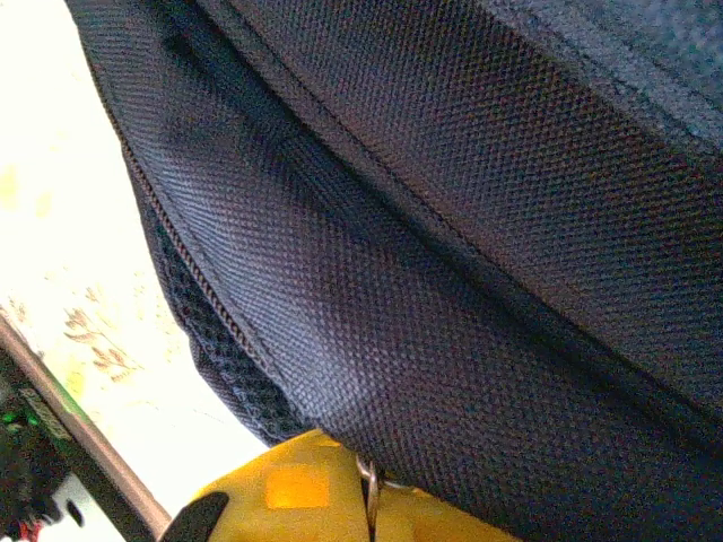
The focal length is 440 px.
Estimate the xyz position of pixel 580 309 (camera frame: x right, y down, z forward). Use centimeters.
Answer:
(3.5, 0.6, 7.2)

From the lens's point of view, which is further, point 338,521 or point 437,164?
point 437,164

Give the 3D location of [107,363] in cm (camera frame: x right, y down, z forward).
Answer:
(-12.5, 4.5, 21.2)

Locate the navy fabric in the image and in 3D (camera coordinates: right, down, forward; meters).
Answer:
(452,226), at (0.016, -0.008, 0.079)

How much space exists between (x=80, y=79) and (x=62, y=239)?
89mm

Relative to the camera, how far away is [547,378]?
0.217 feet

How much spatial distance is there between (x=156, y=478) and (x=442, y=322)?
0.591ft

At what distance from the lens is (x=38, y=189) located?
0.25 meters

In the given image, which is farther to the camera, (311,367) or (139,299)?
(139,299)

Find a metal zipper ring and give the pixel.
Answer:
[366, 475]

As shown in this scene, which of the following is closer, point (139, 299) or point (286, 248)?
point (286, 248)

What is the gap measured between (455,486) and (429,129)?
0.06 meters

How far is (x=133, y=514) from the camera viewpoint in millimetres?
194

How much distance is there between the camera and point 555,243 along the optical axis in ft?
0.24

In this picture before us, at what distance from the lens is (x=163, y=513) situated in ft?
0.62

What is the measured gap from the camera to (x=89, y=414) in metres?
0.22

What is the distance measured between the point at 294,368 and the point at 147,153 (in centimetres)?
6.0

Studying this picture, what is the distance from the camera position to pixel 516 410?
0.207ft

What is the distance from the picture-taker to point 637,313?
0.07 metres
